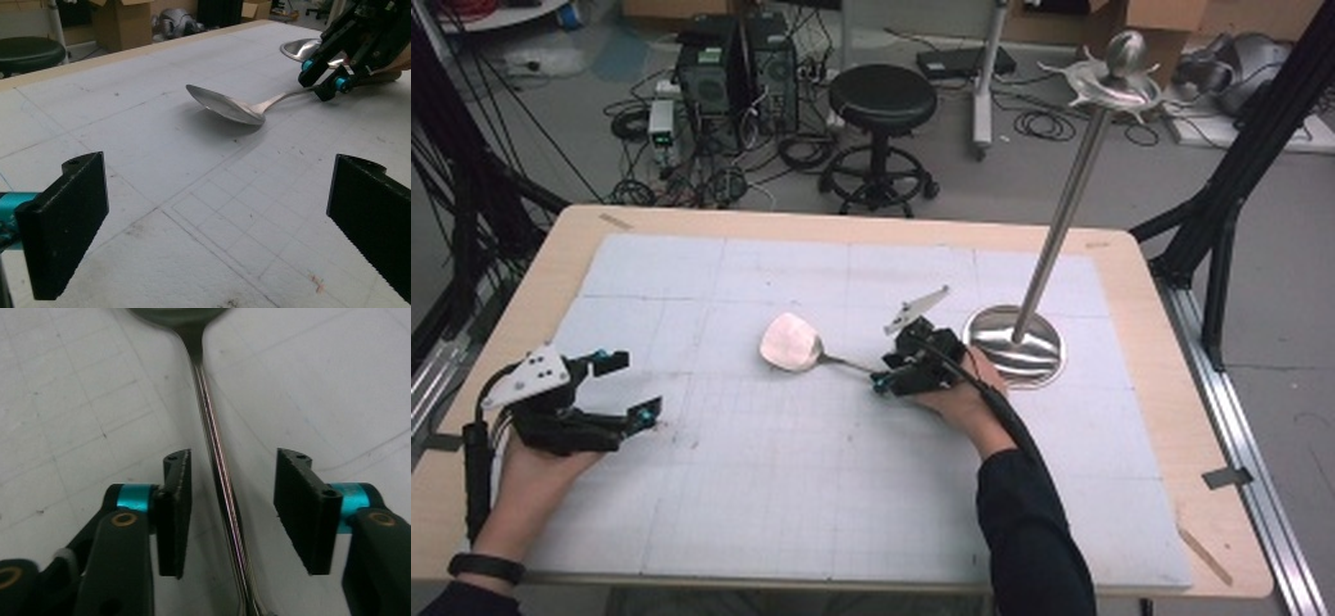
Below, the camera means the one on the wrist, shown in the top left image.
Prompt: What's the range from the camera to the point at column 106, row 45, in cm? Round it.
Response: 230 cm

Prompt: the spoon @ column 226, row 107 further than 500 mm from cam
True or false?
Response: false

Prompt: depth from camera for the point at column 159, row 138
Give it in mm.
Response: 256 mm

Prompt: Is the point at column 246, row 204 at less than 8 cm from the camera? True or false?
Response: false

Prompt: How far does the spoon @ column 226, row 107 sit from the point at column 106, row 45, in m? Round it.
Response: 2.38 m

